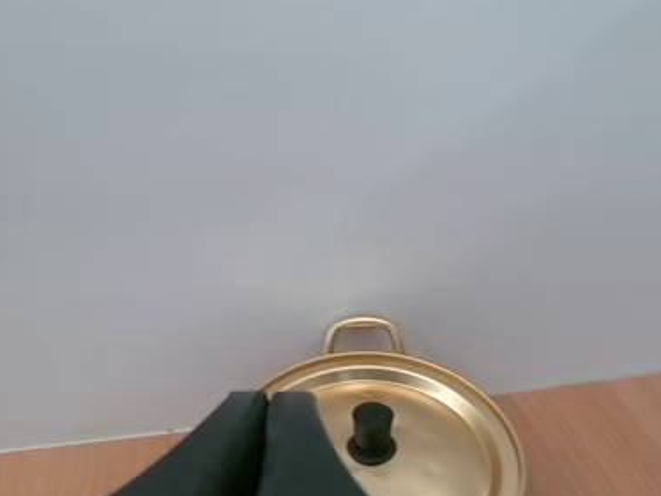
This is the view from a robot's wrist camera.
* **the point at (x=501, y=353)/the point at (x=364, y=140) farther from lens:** The point at (x=501, y=353)
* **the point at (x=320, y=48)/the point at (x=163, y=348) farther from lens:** The point at (x=163, y=348)
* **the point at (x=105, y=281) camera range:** 0.426 m
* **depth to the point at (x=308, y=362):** 0.446 m
